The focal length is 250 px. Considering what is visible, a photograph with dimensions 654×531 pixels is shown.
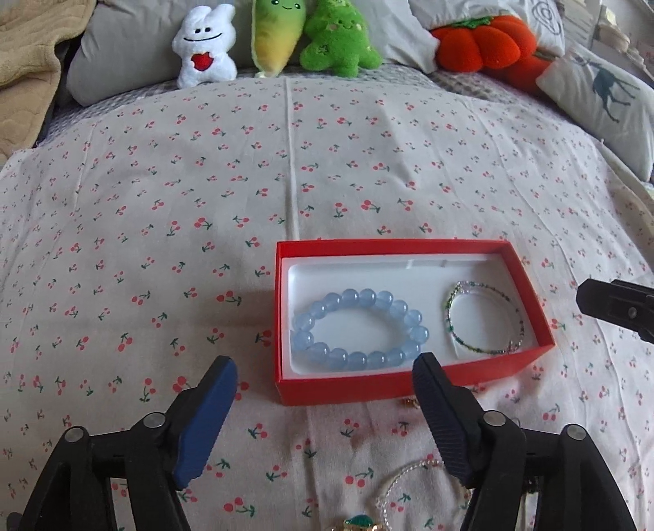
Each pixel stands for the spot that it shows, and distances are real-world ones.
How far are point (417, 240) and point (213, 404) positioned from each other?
166 mm

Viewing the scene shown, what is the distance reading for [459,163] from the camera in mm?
350

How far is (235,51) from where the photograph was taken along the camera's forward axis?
45.7cm

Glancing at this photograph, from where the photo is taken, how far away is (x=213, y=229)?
261 millimetres

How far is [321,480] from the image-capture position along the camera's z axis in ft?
0.50

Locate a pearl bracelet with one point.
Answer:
(408,475)

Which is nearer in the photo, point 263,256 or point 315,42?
point 263,256

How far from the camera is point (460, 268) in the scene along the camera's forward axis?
0.21 meters

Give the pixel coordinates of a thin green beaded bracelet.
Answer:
[484, 316]

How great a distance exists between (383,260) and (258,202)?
0.479ft

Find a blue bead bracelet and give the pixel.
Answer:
[359, 329]

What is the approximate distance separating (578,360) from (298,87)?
0.48 metres

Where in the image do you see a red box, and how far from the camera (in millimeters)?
(286, 318), 177 millimeters

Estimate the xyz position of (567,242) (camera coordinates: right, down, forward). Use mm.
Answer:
(298, -40, 284)

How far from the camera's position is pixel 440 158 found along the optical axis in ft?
1.14

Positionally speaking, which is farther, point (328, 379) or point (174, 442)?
point (328, 379)

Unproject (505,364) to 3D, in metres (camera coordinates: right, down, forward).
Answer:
(0.116, 0.059, 0.164)

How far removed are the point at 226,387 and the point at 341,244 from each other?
0.13 meters

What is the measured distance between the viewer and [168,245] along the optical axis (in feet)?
0.82

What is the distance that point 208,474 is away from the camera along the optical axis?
0.481 feet

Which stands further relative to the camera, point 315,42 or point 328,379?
point 315,42
